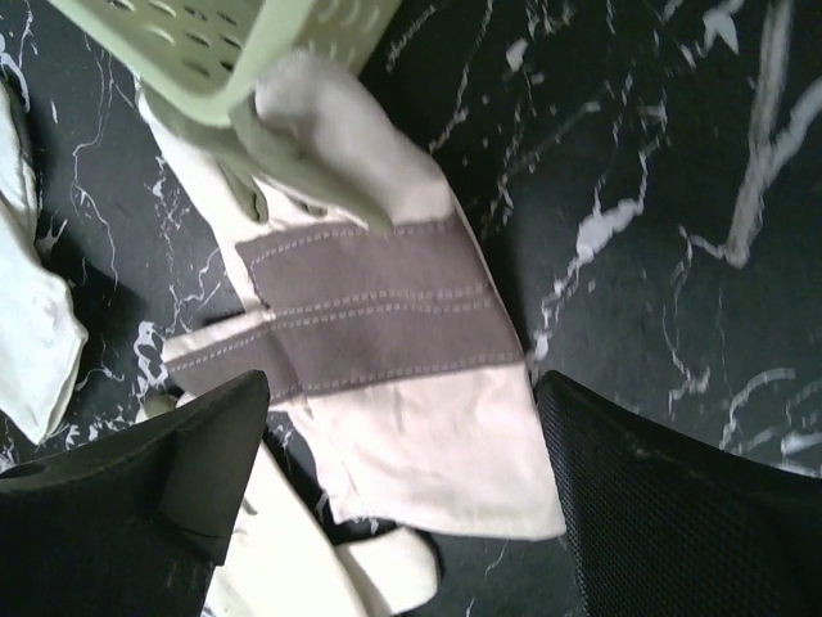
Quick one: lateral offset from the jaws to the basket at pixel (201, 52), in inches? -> 2.3 to the left
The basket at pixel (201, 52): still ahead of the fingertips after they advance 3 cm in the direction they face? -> yes
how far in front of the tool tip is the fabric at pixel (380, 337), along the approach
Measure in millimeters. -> 51
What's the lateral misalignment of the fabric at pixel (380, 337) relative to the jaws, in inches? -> 0.4 to the left
